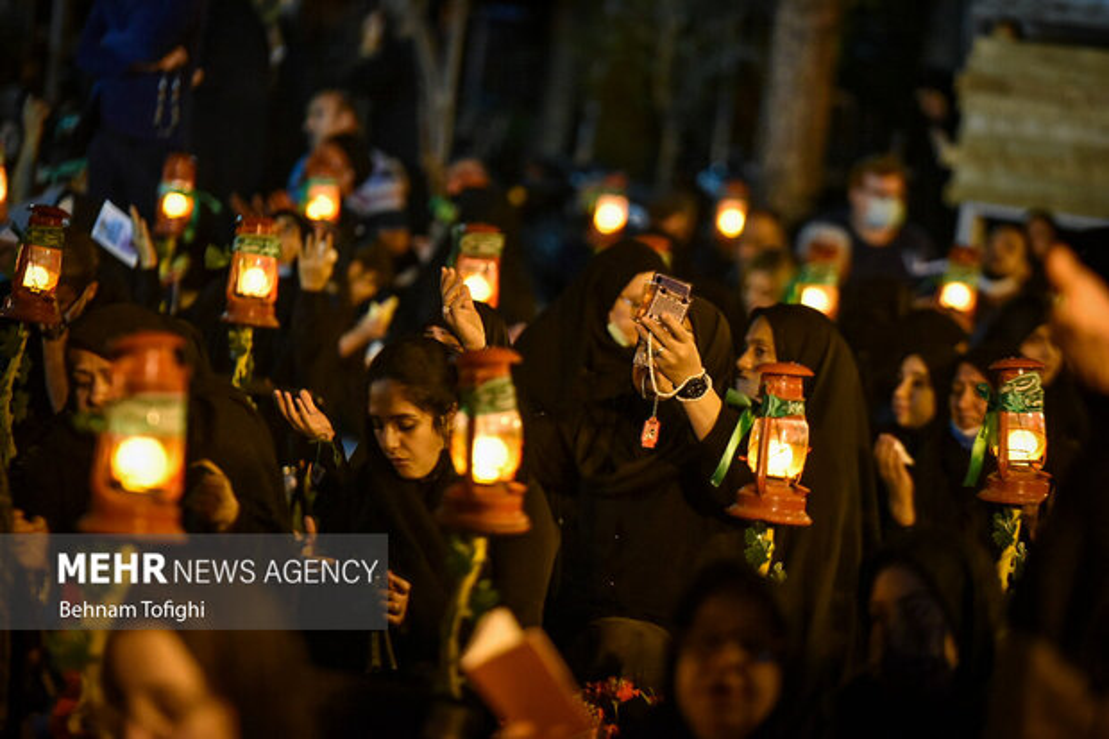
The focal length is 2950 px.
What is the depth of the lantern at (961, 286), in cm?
1517.2
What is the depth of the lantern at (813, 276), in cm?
1400.0
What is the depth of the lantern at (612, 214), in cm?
1632.8
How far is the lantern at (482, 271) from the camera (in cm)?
1202.3
